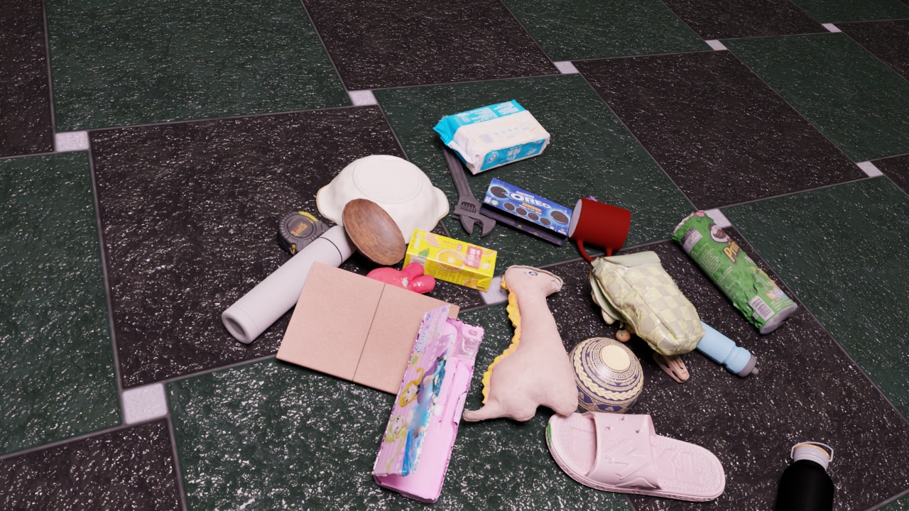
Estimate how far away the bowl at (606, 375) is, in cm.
90.2
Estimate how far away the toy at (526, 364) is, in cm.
91.2
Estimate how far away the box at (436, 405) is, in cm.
78.3
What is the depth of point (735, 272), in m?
1.039
